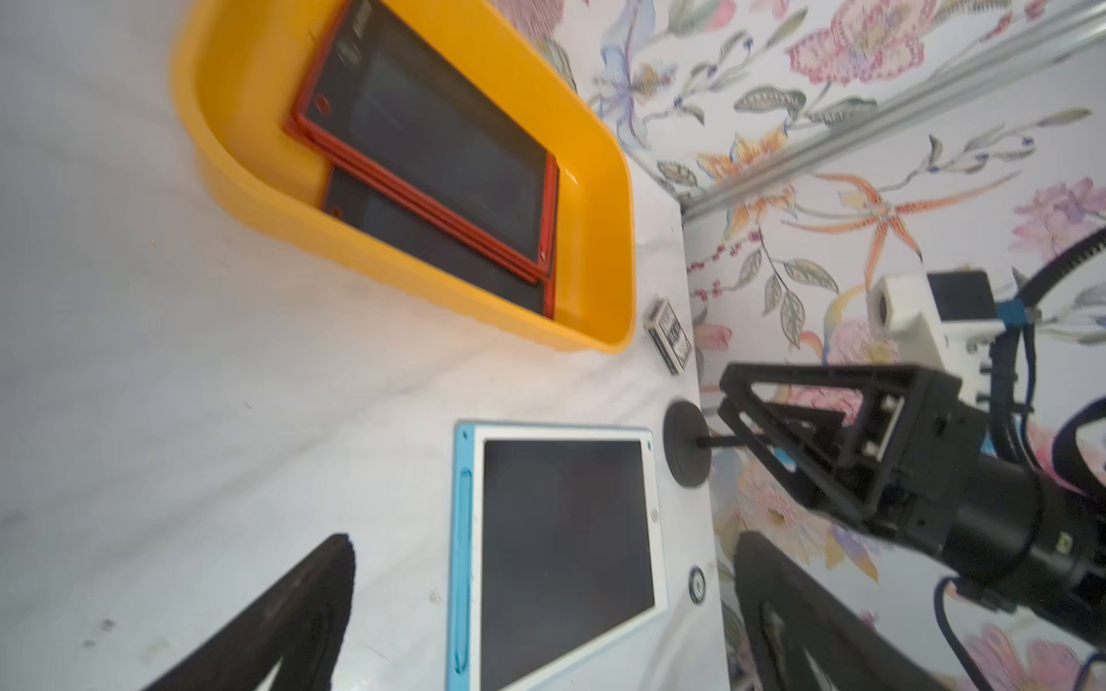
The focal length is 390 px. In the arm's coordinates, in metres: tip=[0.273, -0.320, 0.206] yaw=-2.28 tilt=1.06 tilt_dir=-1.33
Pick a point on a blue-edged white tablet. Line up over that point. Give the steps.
Blue-edged white tablet: at (562, 539)
Spot straight below the gripper: (307, 509)
Gap right in the picture: about 0.212 m
Gap up in the picture: about -0.035 m
Picture right, in the arm's axes = (cos(yaw), sin(yaw)) = (cos(-2.28), sin(-2.28)) = (-0.651, -0.759)
Picture up, in the arm's axes = (-sin(yaw), cos(yaw)) = (0.759, -0.651)
Move = gap right * picture right + gap up * picture up = 0.212 * (-0.651, -0.759) + (-0.035) * (0.759, -0.651) = (-0.165, -0.138) m
Goal = tip + move = (0.273, -0.320) + (-0.165, -0.138) = (0.108, -0.458) m
Length of the move = sqrt((-0.165)^2 + (-0.138)^2) = 0.215 m
Already lined up (within 0.02 m)? 0.215 >= 0.02, so no
